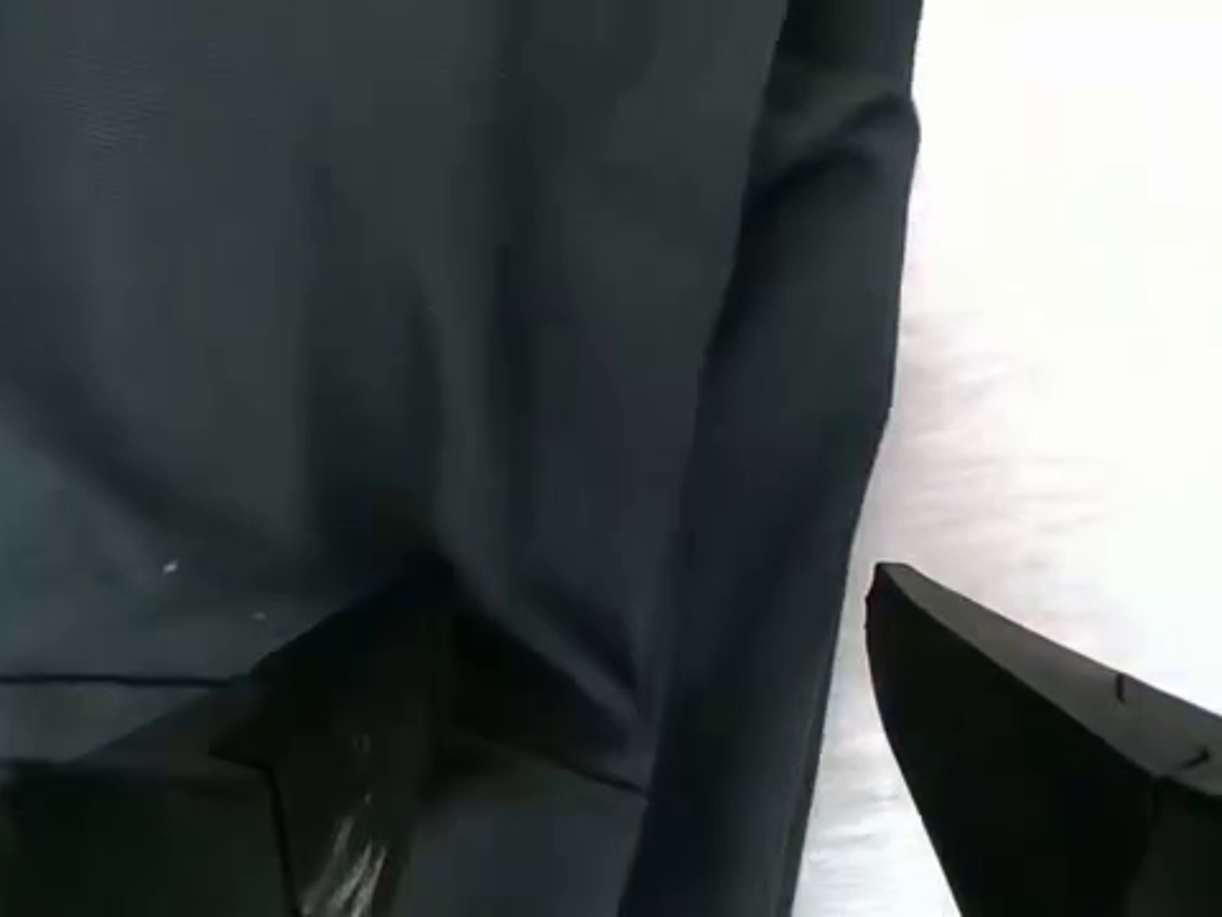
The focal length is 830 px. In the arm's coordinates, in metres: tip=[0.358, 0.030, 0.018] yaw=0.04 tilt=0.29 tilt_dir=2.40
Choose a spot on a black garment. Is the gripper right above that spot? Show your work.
Black garment: at (288, 296)
Where the gripper would land: (662, 594)
Gap right in the image ~ -0.048 m
Gap up in the image ~ 0.039 m
Image right, in the arm's axes = (cos(yaw), sin(yaw)) = (cos(0.04), sin(0.04)) = (0.999, 0.040)
Image up, in the arm's axes = (-sin(yaw), cos(yaw)) = (-0.040, 0.999)
Move = gap right * image right + gap up * image up = -0.048 * (0.999, 0.040) + 0.039 * (-0.040, 0.999) = (-0.050, 0.037) m
Goal = tip + move = (0.358, 0.030) + (-0.050, 0.037) = (0.308, 0.067) m
Distance to move = sqrt((-0.050)**2 + 0.037**2) = 0.062 m
Lined up (within 0.02 m)? 0.062 >= 0.02, so no
